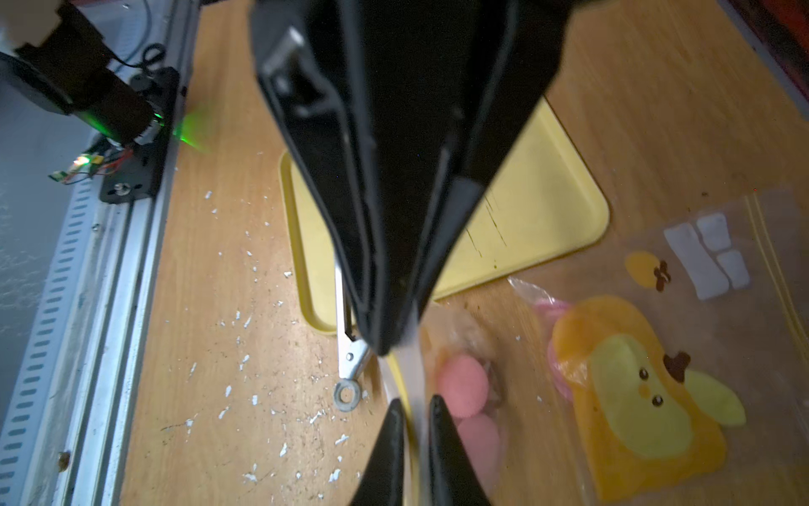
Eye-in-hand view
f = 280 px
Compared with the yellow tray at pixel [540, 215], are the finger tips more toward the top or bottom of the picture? Bottom.
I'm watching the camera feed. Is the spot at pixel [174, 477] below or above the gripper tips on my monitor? Below.
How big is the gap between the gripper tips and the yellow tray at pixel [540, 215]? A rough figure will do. 24 centimetres.
